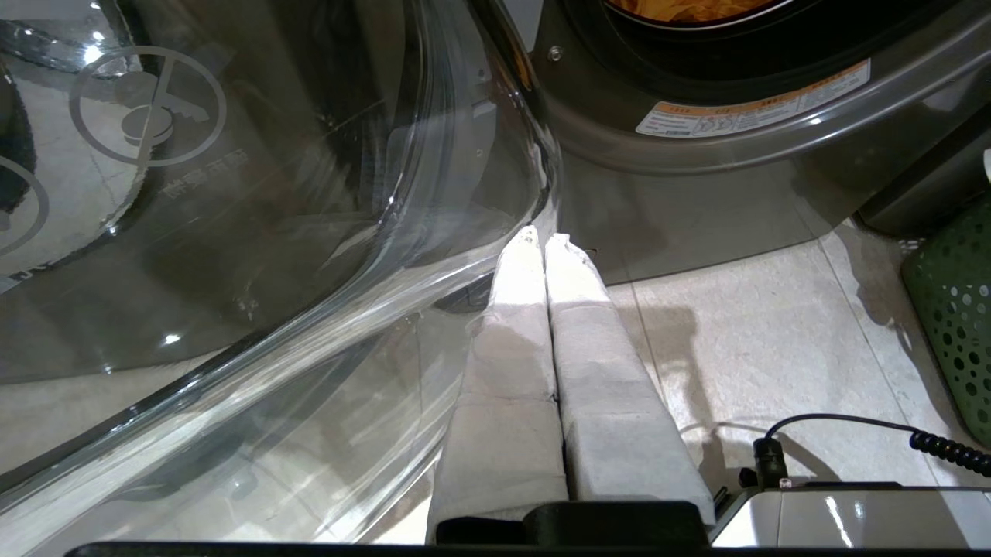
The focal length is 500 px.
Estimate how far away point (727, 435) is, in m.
0.726
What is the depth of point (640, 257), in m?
0.743
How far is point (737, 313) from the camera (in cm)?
80.3
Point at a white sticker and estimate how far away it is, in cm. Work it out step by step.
Position in the image: (676, 121)
Edges: (636, 130), (866, 83)
Size in pixels = sqrt((866 - 636)**2 + (130 - 83)**2) = 235 px
True size ~ 25.3 cm
Distance from the camera = focal length * true size / size in pixels = 500 * 25.3 / 235 = 53.8 cm
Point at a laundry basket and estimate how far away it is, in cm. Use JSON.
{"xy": [948, 269], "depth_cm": 73.1}
